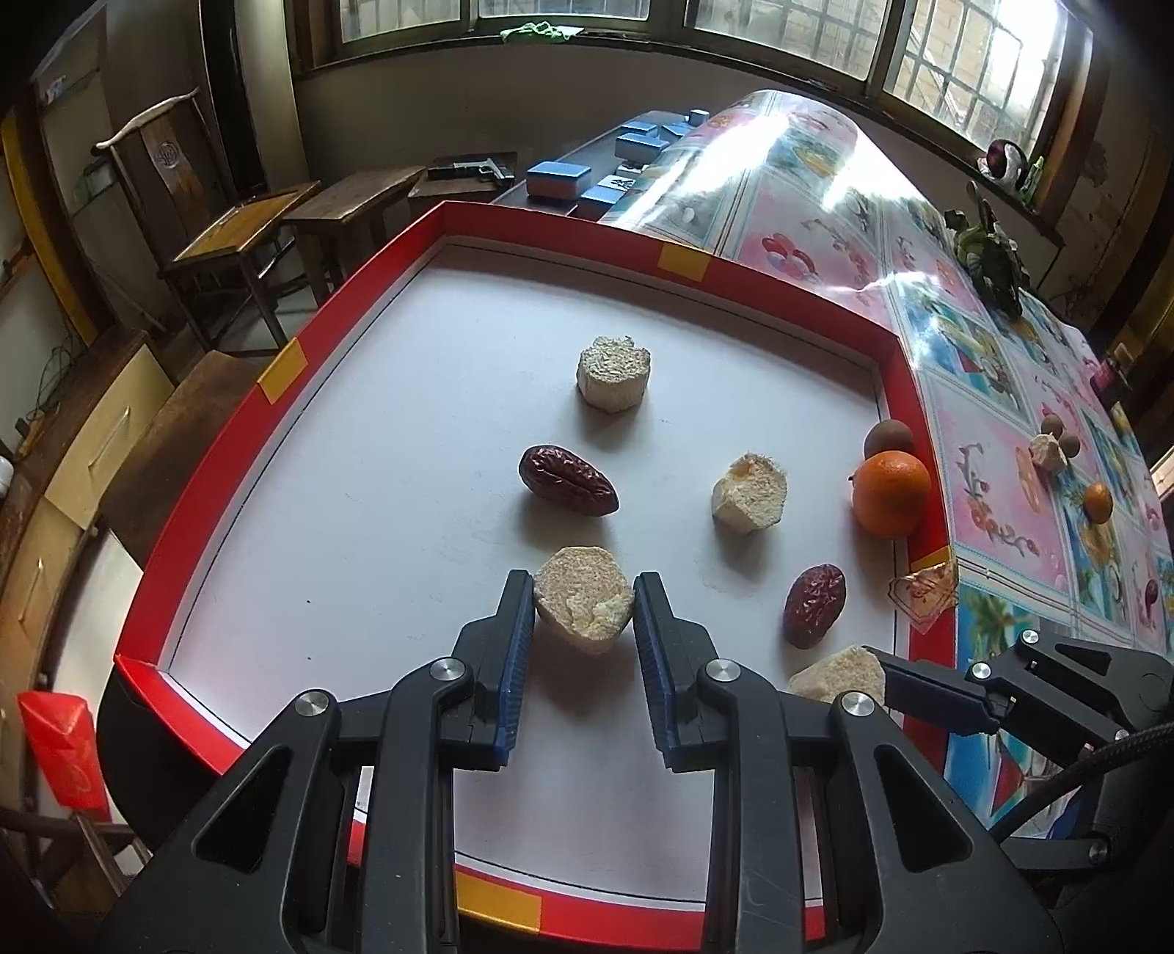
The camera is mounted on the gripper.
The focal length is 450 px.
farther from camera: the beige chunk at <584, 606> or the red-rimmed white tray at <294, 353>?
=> The red-rimmed white tray.
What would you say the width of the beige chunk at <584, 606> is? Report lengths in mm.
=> Approximately 27 mm.
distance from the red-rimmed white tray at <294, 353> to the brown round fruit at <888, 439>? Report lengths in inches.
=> Approximately 9.6 in.
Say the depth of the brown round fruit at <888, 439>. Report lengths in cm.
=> Approximately 15.9 cm.
